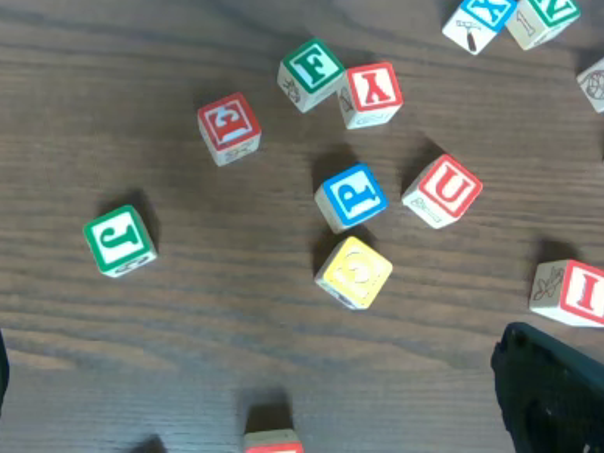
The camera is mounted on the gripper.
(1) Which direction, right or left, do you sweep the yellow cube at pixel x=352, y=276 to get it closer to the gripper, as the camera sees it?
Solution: Left
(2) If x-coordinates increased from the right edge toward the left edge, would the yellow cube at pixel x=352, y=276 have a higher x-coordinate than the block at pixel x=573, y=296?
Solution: Yes
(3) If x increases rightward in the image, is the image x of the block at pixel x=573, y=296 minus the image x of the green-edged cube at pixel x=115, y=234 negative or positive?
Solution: Positive
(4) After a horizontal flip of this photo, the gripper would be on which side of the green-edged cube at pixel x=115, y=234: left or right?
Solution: Left
